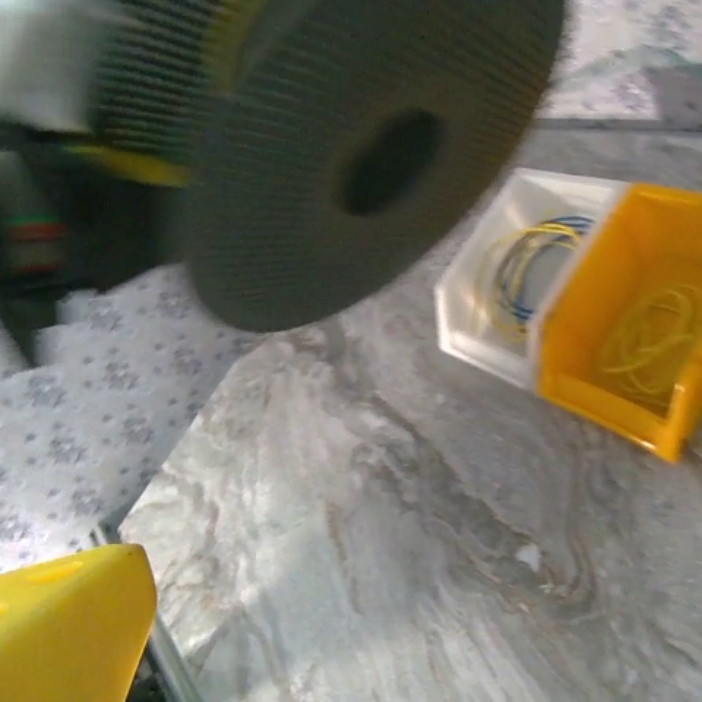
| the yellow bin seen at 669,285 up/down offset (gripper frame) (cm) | down: 7.9 |
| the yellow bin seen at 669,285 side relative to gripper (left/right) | right |
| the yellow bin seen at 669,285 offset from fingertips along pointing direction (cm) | 37.7 |
